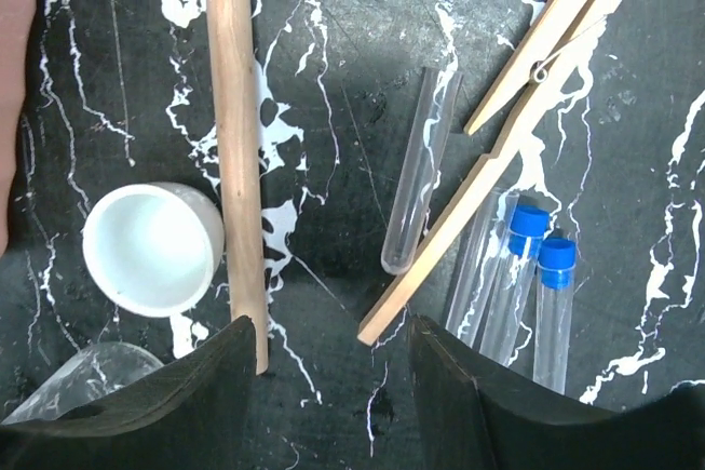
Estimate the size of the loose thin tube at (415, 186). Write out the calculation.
True size ≈ 7.8 cm
Endpoints: (395, 276), (443, 71)
Apparent size = sqrt((443 - 395)^2 + (276 - 71)^2) = 211 px
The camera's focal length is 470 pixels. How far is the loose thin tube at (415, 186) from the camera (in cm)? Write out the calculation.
Distance from the camera = focal length * true size / apparent size = 470 * 7.8 / 211 = 17.4 cm
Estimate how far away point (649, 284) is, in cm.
18.6
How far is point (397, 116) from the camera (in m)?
0.169
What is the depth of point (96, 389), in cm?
21.5
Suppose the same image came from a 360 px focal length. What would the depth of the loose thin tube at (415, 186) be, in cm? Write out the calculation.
Distance from the camera = focal length * true size / apparent size = 360 * 7.8 / 211 = 13.3 cm
